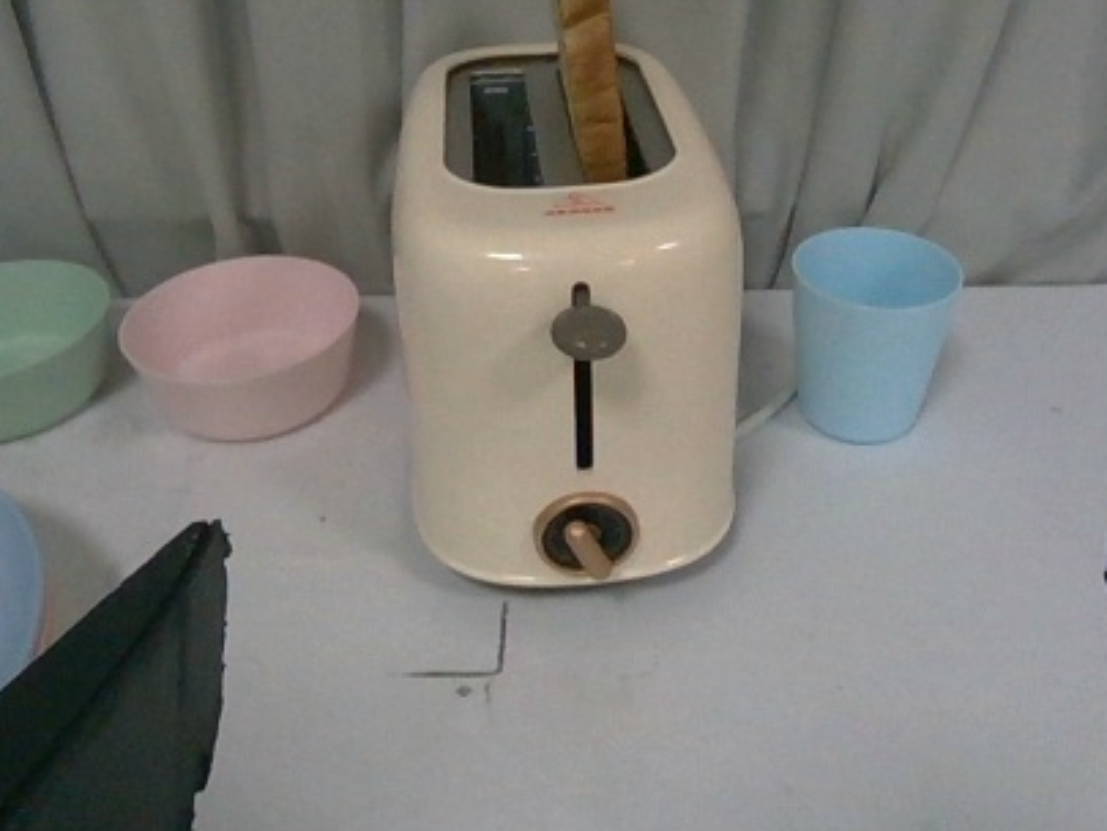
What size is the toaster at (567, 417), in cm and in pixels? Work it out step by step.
True size: about 19.3 cm
Edges: (567, 113), (567, 586)
Size in the image = 586 - 113 = 473 px
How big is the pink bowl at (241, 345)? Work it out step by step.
True size: about 11.2 cm
Edges: (121, 348), (351, 348)
Size in the image = 351 - 121 = 230 px
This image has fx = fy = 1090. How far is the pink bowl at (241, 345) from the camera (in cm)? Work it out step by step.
Depth = focal length * true size / size in the image = 1090 * 11.2 / 230 = 53.1 cm
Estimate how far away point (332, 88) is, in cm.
54.5
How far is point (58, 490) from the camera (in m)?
0.50
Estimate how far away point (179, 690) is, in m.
0.09
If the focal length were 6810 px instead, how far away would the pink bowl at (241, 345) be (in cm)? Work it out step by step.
Depth = focal length * true size / size in the image = 6810 * 11.2 / 230 = 331.6 cm
